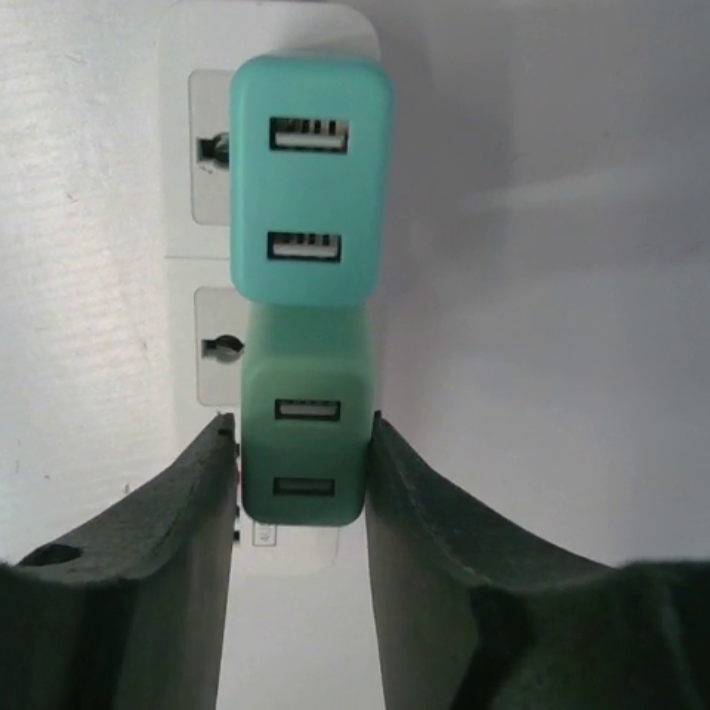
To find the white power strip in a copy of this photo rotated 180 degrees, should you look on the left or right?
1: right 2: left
1
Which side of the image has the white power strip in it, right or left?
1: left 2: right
1
